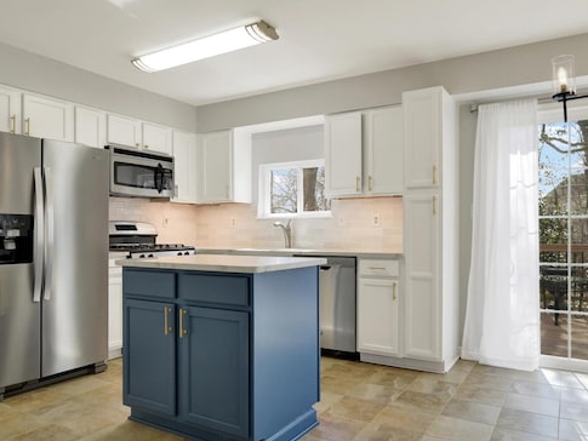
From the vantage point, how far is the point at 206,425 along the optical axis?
2402 millimetres

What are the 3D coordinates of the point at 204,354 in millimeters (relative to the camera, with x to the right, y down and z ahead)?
(-468, 702, 2417)

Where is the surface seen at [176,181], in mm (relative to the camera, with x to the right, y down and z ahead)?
(-1306, -436, 5216)

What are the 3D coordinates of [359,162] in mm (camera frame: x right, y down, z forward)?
(608, -531, 4295)

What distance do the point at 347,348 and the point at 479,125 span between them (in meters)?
2.27

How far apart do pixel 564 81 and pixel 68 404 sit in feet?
11.4

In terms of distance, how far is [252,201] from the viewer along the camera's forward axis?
549cm

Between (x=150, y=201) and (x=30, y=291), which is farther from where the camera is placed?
(x=150, y=201)

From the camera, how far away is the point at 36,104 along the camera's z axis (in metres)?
3.89

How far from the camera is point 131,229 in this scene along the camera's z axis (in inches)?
186

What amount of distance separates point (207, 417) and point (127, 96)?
11.2ft

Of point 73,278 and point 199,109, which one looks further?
point 199,109

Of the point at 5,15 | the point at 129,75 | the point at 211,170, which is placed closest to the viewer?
the point at 5,15

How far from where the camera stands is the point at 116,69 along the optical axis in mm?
4269

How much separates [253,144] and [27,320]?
3.08 metres

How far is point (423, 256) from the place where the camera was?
12.4 feet

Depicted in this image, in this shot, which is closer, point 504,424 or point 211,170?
point 504,424

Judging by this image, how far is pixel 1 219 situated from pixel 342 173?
9.03 feet

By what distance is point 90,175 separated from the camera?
373cm

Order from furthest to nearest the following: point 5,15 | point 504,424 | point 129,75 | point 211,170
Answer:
point 211,170
point 129,75
point 5,15
point 504,424

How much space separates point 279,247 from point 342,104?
68.1 inches

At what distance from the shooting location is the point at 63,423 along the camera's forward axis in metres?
2.76

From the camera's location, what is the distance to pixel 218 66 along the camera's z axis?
4.15m
